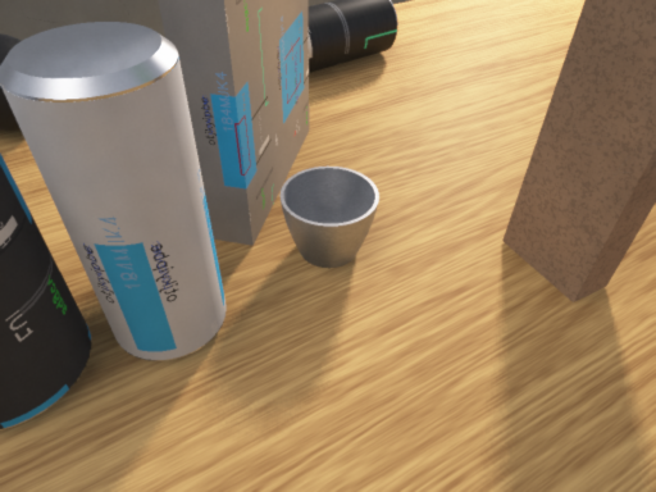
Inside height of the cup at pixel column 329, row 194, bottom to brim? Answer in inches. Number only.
1.3
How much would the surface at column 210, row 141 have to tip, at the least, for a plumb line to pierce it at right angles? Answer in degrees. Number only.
90
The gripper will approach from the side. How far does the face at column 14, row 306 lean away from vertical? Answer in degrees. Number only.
0
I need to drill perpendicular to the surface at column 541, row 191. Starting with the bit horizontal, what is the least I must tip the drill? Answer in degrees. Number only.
0
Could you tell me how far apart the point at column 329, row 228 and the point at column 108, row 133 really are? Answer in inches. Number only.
4.7
